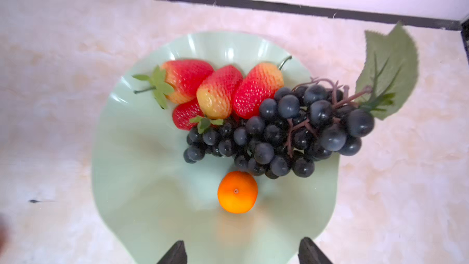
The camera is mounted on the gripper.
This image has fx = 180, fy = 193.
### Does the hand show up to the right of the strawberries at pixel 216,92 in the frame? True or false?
true

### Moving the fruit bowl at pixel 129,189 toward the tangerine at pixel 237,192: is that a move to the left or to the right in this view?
right

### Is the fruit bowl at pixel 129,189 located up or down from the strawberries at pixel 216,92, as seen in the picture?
down

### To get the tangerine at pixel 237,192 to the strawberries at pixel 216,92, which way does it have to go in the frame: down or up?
up

